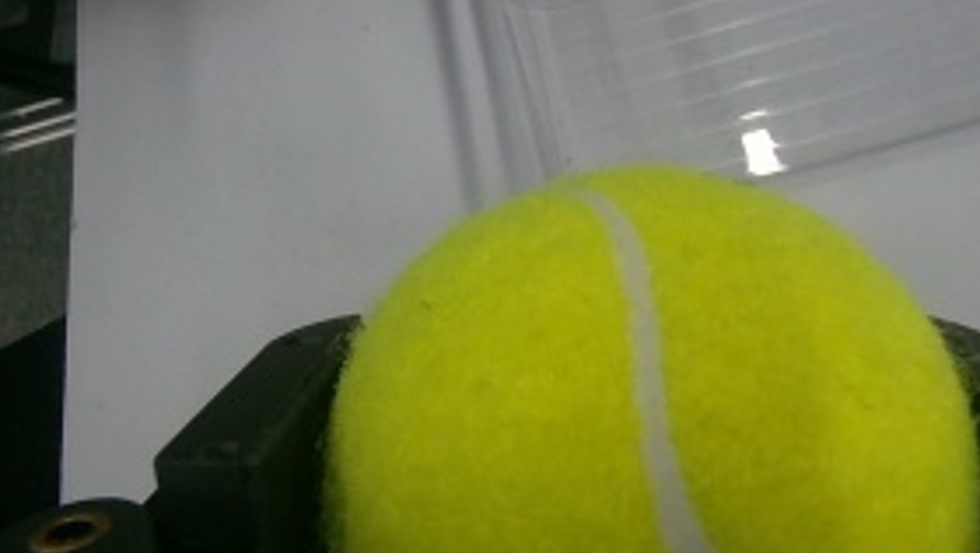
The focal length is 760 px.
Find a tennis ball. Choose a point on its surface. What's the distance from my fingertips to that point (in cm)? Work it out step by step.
Where the fingertips would meet: at (629, 425), depth ~ 11.2 cm
Tennis ball: at (656, 481), depth ~ 6.4 cm
Ahead = object depth - fingertip depth = 6.4 - 11.2 = -4.8 cm
Right of the fingertips ~ -0.2 cm
Down from the fingertips ~ 0.2 cm
Distance = sqrt(ahead**2 + right**2 + down**2) = sqrt((-4.8)**2 + (-0.2)**2 + 0.2**2) = 4.8 cm
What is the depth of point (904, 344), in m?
0.071
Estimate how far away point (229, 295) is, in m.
0.205
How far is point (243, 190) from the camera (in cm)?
21.7
